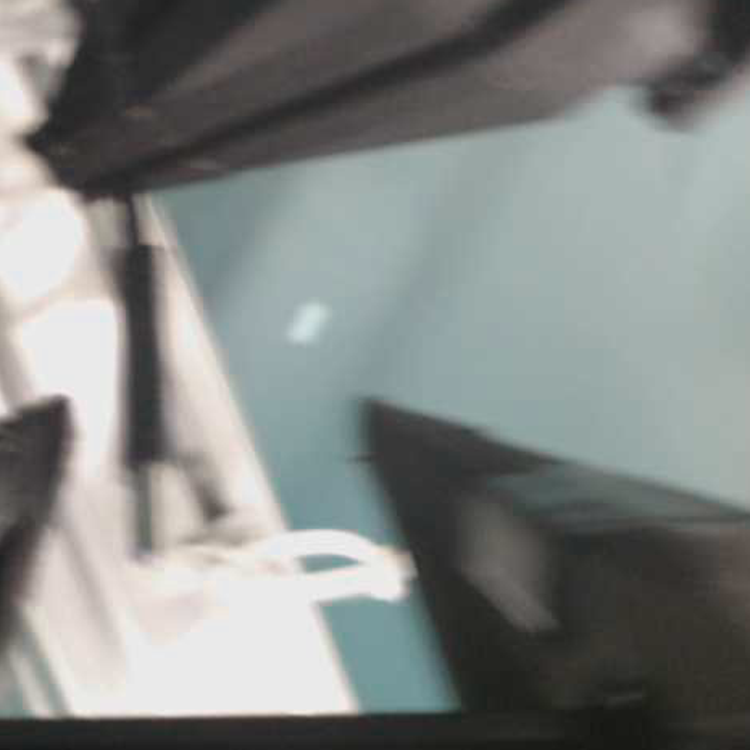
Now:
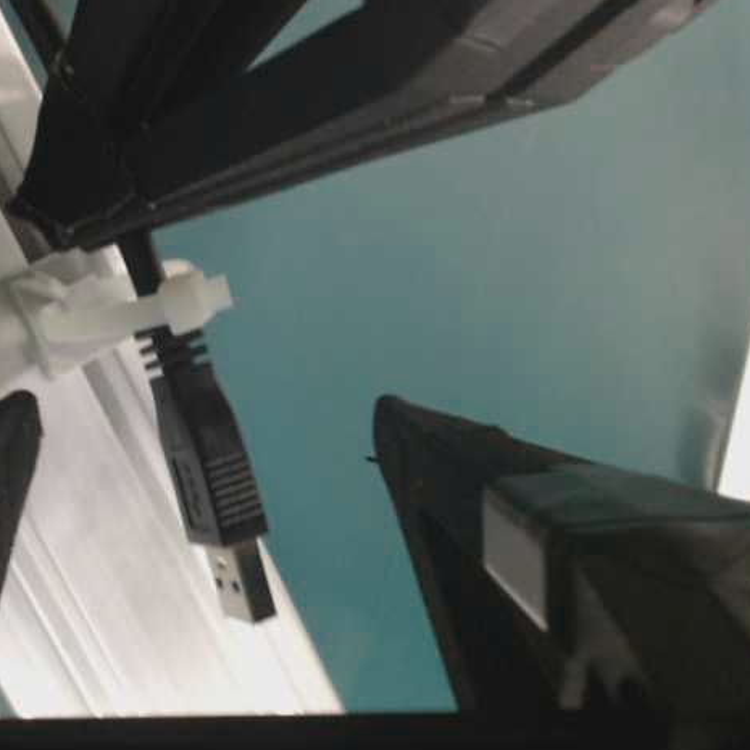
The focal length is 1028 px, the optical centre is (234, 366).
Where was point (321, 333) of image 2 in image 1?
hidden
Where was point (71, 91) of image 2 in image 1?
moved
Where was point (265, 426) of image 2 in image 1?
[364, 632]
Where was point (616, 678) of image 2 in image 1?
on the gripper
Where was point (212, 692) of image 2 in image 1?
out of view
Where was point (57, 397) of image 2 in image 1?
[205, 620]
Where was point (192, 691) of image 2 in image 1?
out of view
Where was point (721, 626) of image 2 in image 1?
on the gripper
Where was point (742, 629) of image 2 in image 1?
on the gripper
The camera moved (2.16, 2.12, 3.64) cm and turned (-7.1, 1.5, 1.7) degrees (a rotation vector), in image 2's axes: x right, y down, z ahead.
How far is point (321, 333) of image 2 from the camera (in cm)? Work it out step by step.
In image 1: hidden, so can't triangulate
Depth by eye ≈ 26.0 cm
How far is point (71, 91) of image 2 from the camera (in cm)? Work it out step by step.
In image 1: it moved, so can't triangulate
Depth by eye ≈ 14.3 cm
